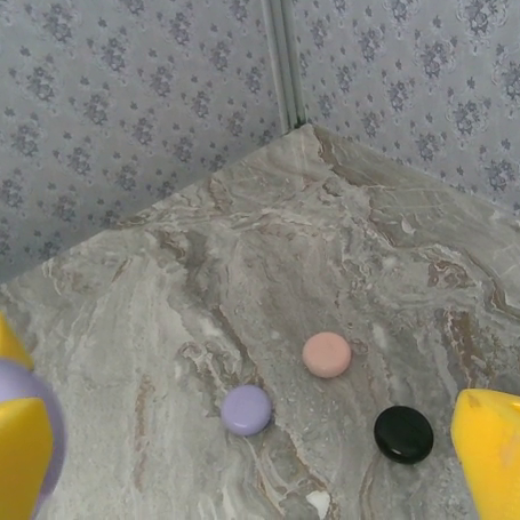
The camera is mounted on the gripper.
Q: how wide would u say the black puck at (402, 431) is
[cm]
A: About 4.8 cm.
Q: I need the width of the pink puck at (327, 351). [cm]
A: About 4.7 cm.
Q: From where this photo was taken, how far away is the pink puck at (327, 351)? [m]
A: About 0.456 m.
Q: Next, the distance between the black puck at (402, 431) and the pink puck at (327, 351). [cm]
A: About 10.5 cm.
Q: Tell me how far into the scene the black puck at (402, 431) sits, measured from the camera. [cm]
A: About 38.1 cm.
